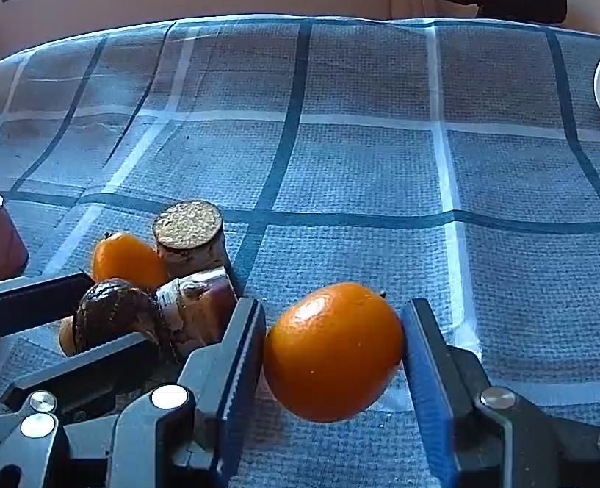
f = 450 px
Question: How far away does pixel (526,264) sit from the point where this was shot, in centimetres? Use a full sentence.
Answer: The range from the camera to pixel (526,264) is 20 cm.

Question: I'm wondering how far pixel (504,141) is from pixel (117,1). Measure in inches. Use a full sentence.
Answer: In the real scene, pixel (117,1) and pixel (504,141) are separated by 49 in, point to point.

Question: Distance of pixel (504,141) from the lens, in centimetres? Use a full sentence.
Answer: Pixel (504,141) is at a depth of 28 cm.

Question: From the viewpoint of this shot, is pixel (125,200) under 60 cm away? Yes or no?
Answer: yes

